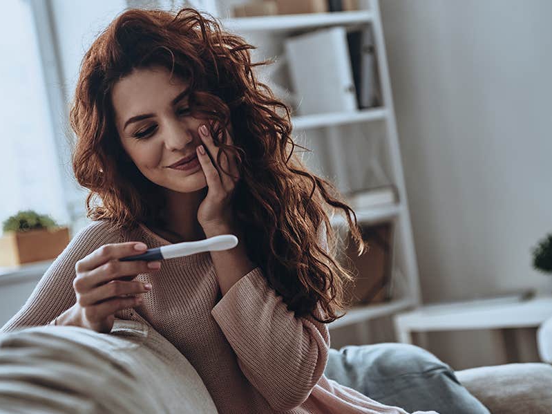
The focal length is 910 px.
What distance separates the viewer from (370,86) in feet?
11.1

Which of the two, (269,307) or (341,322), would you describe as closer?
(269,307)

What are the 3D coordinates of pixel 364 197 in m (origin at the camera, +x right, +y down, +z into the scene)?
(0.33, -0.04, 3.36)

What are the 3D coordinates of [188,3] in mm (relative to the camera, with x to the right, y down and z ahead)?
(-293, -685, 3068)

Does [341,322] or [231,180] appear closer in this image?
[231,180]

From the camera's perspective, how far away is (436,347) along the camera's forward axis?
358cm

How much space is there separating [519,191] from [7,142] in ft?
6.02

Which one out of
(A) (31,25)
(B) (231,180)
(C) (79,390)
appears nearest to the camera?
(C) (79,390)

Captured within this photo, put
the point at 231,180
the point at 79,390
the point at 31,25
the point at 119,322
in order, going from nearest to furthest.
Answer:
the point at 79,390
the point at 119,322
the point at 231,180
the point at 31,25

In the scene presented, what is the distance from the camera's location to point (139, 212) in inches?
52.5

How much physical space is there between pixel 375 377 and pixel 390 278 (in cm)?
191

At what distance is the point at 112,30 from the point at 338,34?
2085 mm

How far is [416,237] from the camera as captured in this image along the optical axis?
3712 mm

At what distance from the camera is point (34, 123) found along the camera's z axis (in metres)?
3.24

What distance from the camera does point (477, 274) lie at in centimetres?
351

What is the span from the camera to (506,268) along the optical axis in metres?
3.41

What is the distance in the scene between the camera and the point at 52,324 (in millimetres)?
1103

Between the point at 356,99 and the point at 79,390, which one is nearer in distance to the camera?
the point at 79,390

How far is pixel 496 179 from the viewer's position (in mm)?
3391

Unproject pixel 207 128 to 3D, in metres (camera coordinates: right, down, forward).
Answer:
(-0.09, -0.11, 1.26)

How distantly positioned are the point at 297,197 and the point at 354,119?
2.00m

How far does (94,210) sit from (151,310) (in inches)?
9.3

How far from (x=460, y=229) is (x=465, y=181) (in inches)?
7.5
